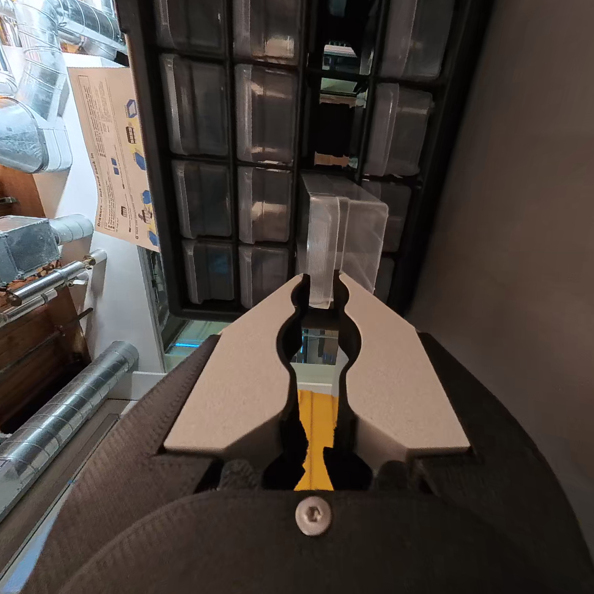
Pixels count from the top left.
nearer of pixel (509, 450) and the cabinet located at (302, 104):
Pixel (509, 450).
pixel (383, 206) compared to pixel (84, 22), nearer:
Pixel (383, 206).
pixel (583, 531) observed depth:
89 millimetres.
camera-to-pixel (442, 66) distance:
194 millimetres.
